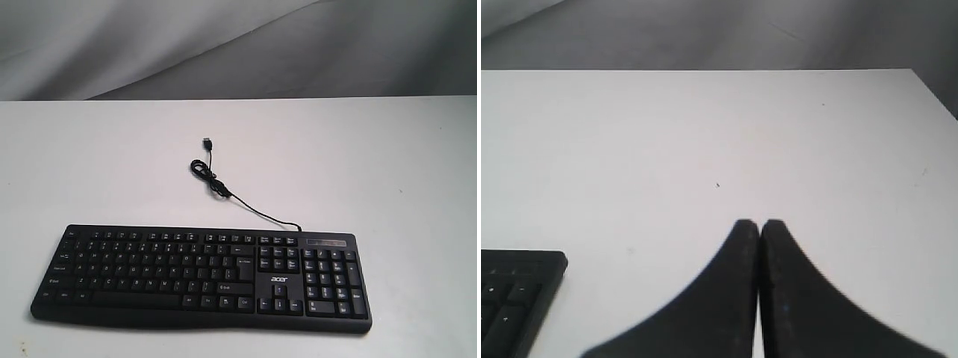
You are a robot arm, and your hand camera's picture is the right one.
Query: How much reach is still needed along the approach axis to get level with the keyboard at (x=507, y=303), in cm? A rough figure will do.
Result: Around 13 centimetres forward.
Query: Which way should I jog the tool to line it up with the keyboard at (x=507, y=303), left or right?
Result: Left, that's it.
